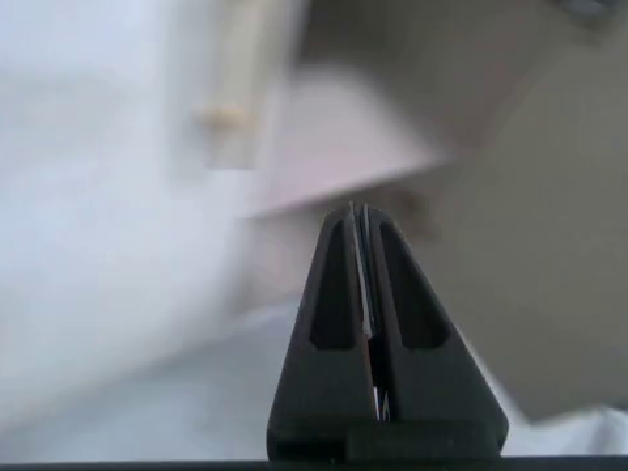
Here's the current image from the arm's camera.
[request] How far is the spot at column 486, row 309 to the spot at column 238, row 236?
Options: 198.0 cm | 96.7 cm | 47.2 cm
[reply] 47.2 cm
[request] The spot at column 238, row 236 is how far from the camera?
Options: 72.7 cm | 51.5 cm
[reply] 51.5 cm
[request] Which is further into the scene, the spot at column 225, row 182 or the spot at column 423, row 196?
Options: the spot at column 225, row 182 | the spot at column 423, row 196
[reply] the spot at column 423, row 196
[request] Between the spot at column 232, row 156 and the spot at column 486, row 309, what's closest to the camera?
Options: the spot at column 232, row 156 | the spot at column 486, row 309
[reply] the spot at column 232, row 156
[request] For this image, determine the depth of the spot at column 424, row 110.
Options: 120.2 cm | 36.8 cm | 217.5 cm | 66.5 cm
[reply] 66.5 cm
